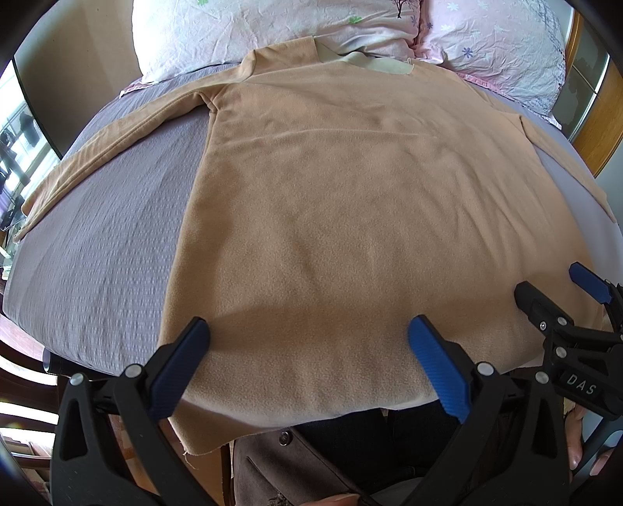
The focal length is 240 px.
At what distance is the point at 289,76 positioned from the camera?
230 mm

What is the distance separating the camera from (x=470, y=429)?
0.040 metres

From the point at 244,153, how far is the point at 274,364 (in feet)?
0.487

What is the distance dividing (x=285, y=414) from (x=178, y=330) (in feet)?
0.222

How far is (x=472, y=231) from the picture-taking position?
0.455 ft

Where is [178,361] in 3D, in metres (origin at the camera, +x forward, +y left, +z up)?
(0.076, 0.051, -0.041)

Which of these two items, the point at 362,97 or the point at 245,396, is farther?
the point at 362,97

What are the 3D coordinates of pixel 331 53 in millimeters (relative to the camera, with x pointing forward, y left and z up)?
(290, -34, 335)

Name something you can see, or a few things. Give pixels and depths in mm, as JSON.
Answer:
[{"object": "grey-lilac bed sheet", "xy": [105, 249], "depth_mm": 132}]

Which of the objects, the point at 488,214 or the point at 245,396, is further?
the point at 488,214

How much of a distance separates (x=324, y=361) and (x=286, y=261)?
5.6 centimetres

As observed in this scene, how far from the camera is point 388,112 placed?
0.203 meters

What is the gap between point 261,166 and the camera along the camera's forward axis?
0.162m

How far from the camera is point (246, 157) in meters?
0.167

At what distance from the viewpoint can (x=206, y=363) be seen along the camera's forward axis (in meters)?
0.101

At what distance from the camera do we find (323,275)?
0.407 ft

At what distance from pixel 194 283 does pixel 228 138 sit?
0.426ft
